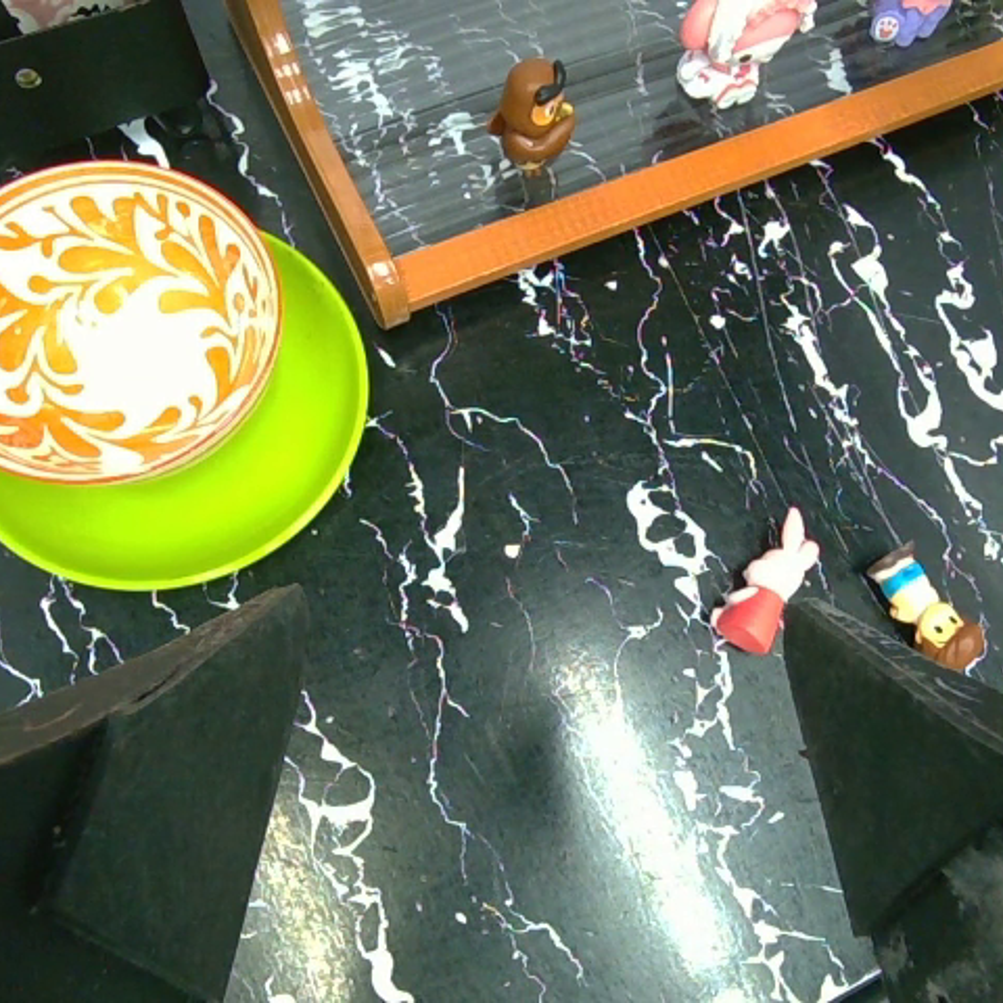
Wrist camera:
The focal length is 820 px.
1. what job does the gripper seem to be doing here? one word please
sorting
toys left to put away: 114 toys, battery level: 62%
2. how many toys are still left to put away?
114 toys
3. How far is the small blue-brown toy seen at x=924, y=607 from me, looking through this camera, in cm? Number only.
31.4
4. the brown toy seen at x=533, y=115, width
(in cm) Number only.
3.0
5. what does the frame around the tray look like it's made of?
varnished wood
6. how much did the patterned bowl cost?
i can't tell the bowl's price from a photo.
